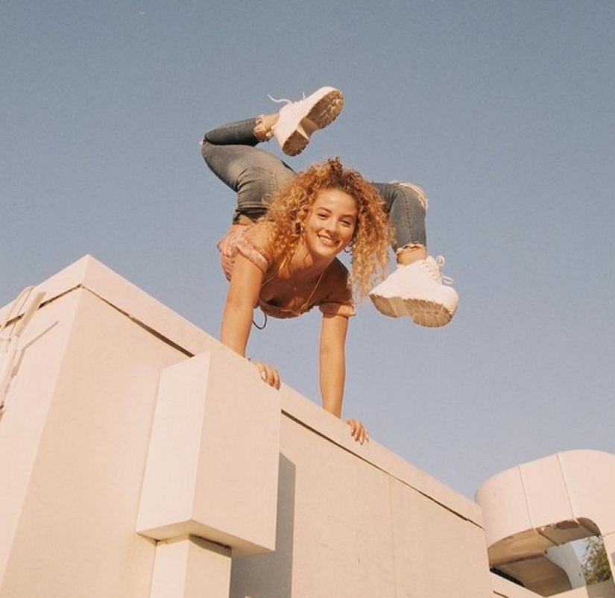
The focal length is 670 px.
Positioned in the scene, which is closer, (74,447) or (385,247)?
(74,447)

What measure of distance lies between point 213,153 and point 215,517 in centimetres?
243

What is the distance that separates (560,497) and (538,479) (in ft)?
1.13

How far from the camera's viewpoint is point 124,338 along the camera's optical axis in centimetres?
193

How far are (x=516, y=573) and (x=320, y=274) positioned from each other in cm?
760

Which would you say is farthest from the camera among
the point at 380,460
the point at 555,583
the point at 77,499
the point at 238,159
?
the point at 555,583

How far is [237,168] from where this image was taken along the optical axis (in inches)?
137

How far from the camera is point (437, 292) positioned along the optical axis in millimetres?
2816

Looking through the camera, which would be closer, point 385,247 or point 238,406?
point 238,406

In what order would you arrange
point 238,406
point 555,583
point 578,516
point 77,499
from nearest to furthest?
1. point 77,499
2. point 238,406
3. point 578,516
4. point 555,583

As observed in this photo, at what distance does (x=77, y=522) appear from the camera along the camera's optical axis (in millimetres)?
1563

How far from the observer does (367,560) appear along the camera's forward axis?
2.55 meters

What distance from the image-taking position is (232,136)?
364cm

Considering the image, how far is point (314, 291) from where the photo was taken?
3.32m

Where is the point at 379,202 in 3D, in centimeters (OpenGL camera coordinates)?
(34, 46, -319)

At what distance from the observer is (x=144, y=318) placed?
2.02 metres

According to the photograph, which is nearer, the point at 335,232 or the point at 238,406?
the point at 238,406

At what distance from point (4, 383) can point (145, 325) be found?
42 centimetres

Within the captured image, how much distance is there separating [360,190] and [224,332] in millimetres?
988

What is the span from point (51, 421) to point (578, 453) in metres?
7.34

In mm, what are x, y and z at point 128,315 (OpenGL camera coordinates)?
(-526, -47, -1970)

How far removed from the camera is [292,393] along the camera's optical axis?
8.46 ft

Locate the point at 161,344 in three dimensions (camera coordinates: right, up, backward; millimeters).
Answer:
(-449, -141, -2061)
